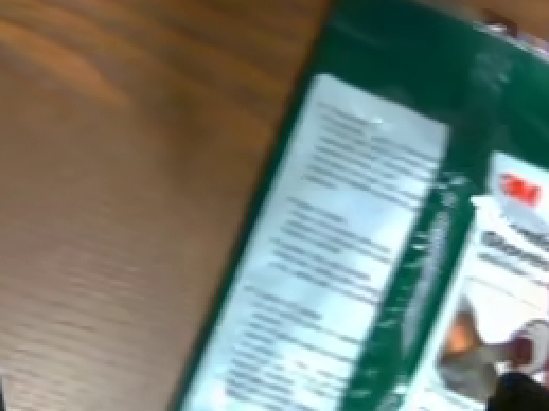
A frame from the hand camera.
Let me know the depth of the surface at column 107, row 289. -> 24.3 centimeters
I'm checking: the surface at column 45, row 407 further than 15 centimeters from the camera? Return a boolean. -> true
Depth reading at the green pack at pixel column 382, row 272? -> 24.4 centimeters
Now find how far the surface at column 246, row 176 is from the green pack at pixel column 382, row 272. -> 5.8 centimeters
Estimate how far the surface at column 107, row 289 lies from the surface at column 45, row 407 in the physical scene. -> 4.6 centimeters
